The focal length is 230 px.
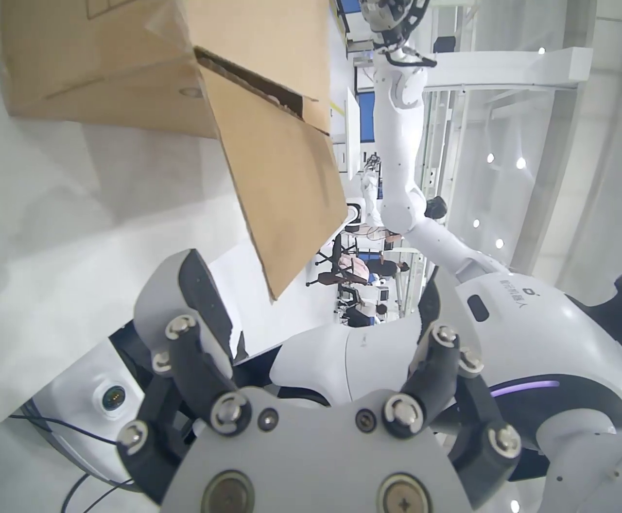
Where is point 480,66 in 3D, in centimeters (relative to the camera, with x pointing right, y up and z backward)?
(278.5, 323.9, -365.6)

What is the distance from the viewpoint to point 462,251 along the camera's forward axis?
0.574m

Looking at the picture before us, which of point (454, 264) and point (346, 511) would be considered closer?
point (346, 511)

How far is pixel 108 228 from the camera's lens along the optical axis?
0.209 metres

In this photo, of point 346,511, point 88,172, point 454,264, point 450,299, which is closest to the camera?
point 346,511

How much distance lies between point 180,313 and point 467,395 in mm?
101

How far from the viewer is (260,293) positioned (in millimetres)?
2021

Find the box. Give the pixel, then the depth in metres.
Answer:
[272, 160], 0.151 metres

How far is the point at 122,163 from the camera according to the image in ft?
0.710

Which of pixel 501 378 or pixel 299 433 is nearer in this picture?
pixel 299 433

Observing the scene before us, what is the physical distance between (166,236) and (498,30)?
6.472 meters

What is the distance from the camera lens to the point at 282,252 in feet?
0.479

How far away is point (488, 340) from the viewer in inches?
13.37

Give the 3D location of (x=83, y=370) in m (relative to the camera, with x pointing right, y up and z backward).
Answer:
(-0.462, -0.227, -0.427)

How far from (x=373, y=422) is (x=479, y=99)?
22.549ft

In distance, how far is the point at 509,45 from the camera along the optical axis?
146.13 inches

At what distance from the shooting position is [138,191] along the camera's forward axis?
23.5 cm

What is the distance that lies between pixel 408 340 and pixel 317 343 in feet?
0.645
